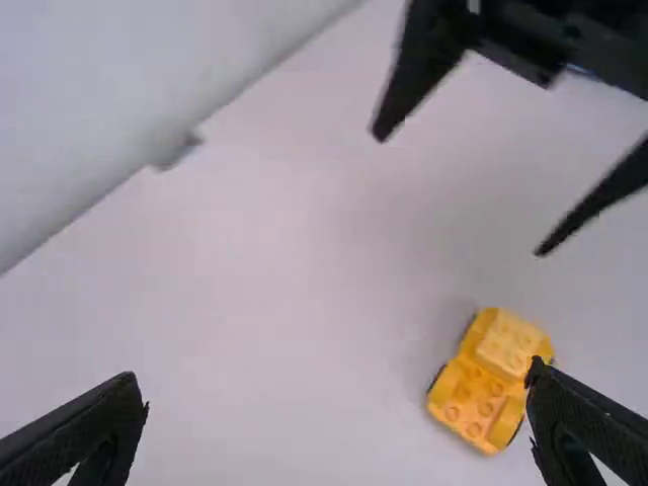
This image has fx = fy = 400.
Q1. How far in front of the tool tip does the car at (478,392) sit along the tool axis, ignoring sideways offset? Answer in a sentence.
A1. The forward distance from the fingertips along the gripper's axis to the car at (478,392) is 12.6 centimetres.

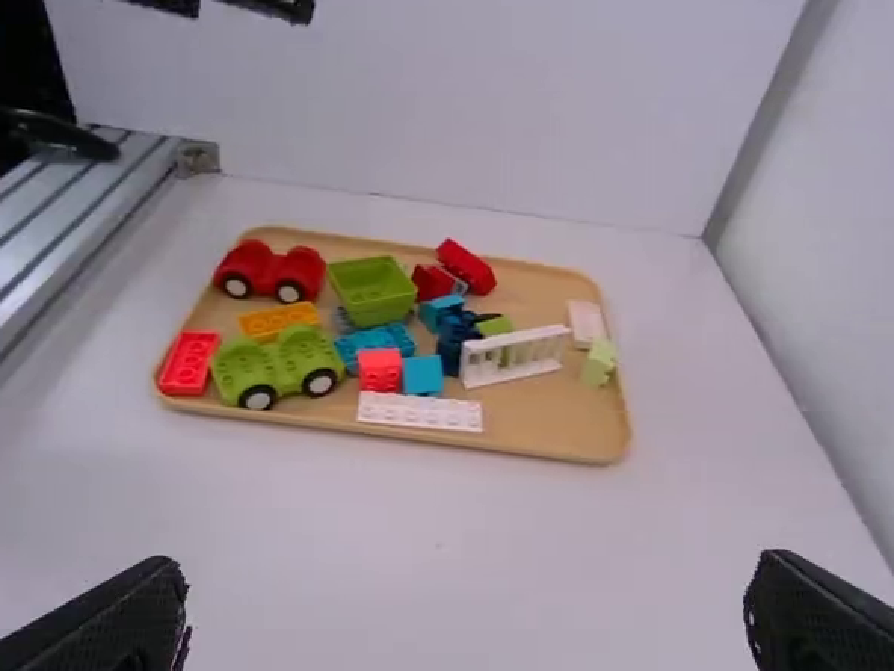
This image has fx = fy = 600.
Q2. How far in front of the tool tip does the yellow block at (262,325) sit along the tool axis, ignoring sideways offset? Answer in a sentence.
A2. The forward distance from the fingertips along the gripper's axis to the yellow block at (262,325) is 38.6 centimetres.

